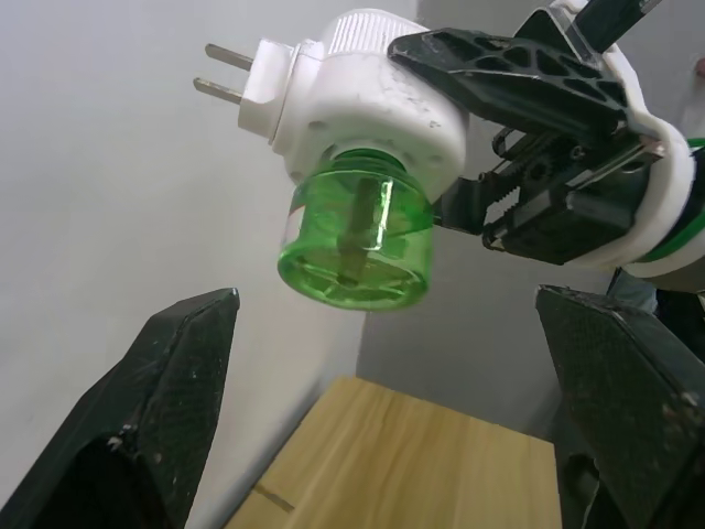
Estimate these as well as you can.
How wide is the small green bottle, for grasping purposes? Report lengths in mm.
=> about 39 millimetres
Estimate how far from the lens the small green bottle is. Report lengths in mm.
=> about 110 millimetres
